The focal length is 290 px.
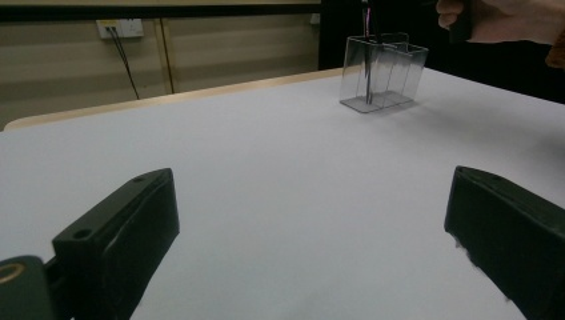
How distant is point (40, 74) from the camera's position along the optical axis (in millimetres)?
1165

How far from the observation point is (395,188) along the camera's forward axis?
285 mm

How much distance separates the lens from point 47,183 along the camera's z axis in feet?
0.894

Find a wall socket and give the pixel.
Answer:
[119,27]

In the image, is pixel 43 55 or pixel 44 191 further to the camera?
pixel 43 55

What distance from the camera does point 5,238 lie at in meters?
0.217

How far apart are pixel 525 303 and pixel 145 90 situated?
63.73 inches

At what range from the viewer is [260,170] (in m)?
0.303

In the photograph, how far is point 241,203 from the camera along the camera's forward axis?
0.847 ft

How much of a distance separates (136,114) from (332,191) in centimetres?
30.1

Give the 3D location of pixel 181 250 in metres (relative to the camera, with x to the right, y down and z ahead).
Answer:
(-0.075, 0.066, 0.213)

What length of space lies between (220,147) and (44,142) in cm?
20.5

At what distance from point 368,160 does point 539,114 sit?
1.158 ft

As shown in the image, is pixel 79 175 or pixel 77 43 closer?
pixel 79 175

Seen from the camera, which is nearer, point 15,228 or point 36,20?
point 15,228

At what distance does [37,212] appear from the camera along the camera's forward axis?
0.240 m

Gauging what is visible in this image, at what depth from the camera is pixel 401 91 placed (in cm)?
46.1

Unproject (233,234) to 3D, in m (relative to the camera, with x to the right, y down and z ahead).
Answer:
(-0.039, 0.058, 0.228)
